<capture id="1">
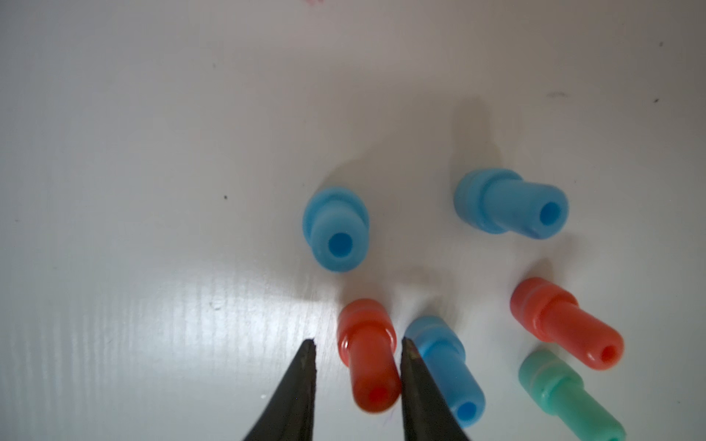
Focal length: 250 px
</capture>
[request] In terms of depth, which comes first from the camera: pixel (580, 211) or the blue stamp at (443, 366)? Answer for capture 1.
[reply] blue stamp at (443, 366)
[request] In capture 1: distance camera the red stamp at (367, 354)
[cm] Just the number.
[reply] 9.1
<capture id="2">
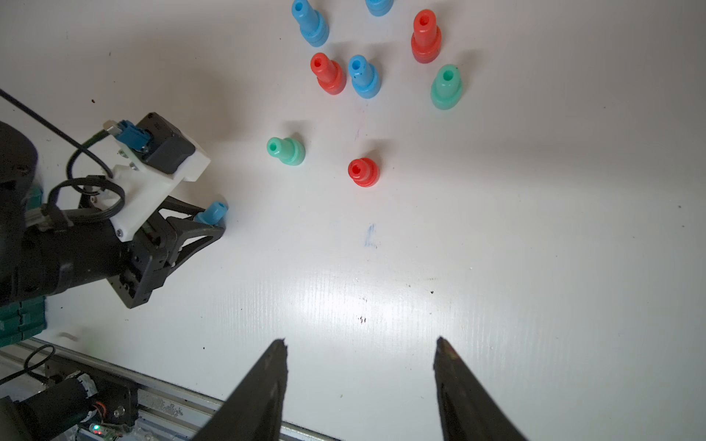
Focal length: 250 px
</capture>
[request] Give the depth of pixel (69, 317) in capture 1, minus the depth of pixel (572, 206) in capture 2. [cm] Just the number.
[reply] -11.0
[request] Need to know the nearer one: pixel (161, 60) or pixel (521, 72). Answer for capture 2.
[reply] pixel (521, 72)
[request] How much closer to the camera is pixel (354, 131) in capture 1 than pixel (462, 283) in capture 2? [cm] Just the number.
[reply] 13.1
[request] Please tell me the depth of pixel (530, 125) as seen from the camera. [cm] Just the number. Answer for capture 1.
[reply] 11.5
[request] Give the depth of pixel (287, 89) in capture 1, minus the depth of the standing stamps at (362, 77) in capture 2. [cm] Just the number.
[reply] -12.0
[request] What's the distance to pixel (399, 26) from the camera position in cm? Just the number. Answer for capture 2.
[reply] 23.4
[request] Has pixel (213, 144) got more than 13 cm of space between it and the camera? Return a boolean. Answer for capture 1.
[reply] false
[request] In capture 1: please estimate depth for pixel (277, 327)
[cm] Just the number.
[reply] 11.3
